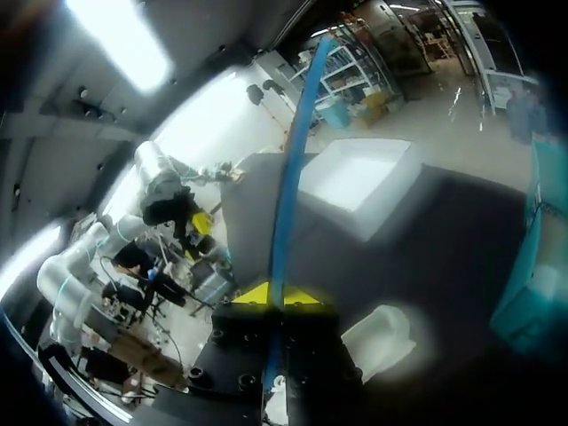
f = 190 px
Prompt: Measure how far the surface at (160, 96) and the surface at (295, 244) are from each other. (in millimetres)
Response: approximately 4767 mm

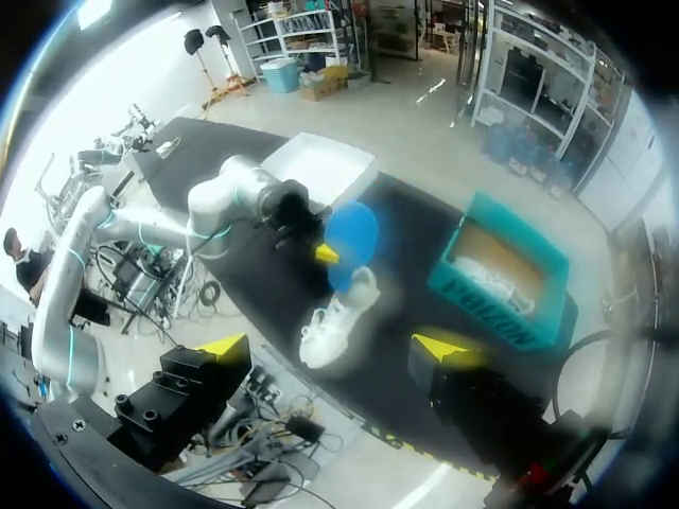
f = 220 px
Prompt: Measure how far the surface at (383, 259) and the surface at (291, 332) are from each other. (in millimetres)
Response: approximately 341 mm

